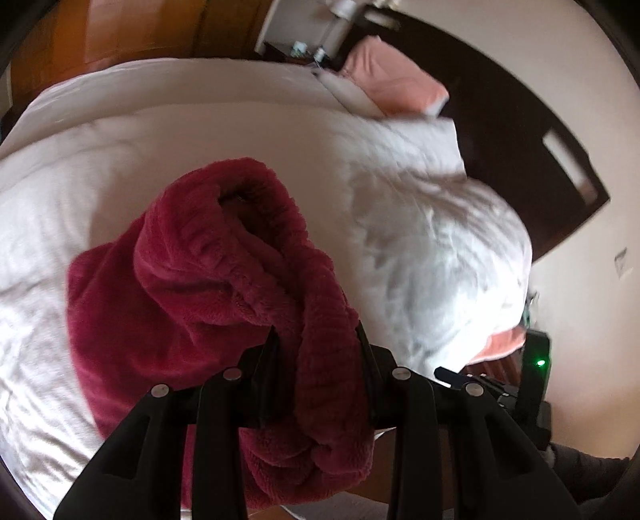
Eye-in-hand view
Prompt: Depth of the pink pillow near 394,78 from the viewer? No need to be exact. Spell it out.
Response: ninety centimetres

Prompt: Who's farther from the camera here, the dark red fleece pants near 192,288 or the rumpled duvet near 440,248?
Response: the rumpled duvet

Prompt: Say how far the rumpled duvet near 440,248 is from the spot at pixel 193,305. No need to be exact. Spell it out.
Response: fifty centimetres

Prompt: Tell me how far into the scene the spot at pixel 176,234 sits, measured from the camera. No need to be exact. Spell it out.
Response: ten centimetres

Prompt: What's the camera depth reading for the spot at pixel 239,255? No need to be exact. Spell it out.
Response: ten centimetres

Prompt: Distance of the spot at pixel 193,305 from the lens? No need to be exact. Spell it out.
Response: twelve centimetres

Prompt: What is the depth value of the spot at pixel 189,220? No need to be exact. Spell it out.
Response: ten centimetres

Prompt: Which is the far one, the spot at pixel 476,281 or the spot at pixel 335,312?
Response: the spot at pixel 476,281

